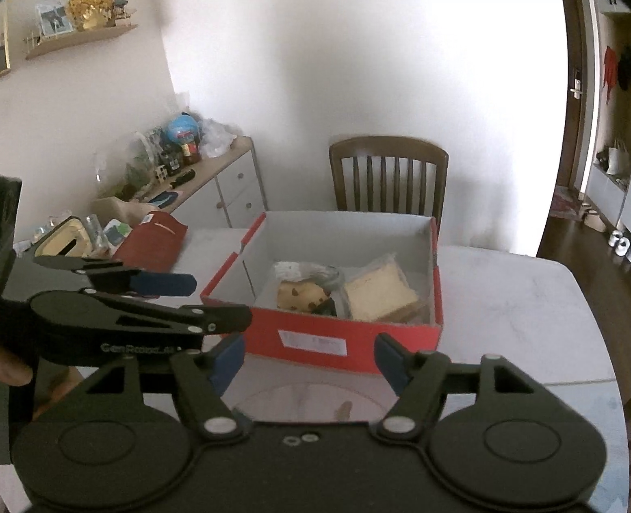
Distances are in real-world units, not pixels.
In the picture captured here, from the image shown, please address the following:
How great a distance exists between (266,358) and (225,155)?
3.146ft

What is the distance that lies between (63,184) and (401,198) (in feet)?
4.04

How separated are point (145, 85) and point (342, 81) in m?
0.80

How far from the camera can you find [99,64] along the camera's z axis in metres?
0.71

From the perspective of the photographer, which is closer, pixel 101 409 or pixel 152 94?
pixel 101 409

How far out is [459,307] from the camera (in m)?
0.42

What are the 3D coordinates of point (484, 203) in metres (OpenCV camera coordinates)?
(0.697, -0.222, 1.098)

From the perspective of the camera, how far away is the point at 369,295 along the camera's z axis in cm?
36.7

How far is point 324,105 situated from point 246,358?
984mm

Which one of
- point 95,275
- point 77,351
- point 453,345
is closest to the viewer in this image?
point 77,351

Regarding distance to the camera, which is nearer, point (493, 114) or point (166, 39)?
point (493, 114)

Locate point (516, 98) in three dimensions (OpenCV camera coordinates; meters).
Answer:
(0.723, -0.577, 0.803)

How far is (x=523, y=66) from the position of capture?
71.3 cm

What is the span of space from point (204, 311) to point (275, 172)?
1.20 metres

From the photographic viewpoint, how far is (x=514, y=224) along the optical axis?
43.53 inches

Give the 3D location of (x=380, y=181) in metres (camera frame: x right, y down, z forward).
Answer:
(0.259, -0.302, 1.167)

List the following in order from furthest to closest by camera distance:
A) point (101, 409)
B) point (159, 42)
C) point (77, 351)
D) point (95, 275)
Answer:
point (159, 42) → point (95, 275) → point (77, 351) → point (101, 409)

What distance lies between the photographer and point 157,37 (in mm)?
935

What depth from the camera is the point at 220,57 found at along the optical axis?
3.298 ft

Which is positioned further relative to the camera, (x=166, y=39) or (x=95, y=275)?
(x=166, y=39)

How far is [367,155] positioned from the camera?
43.10 inches

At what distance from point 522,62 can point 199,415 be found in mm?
1232

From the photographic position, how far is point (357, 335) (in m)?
0.31
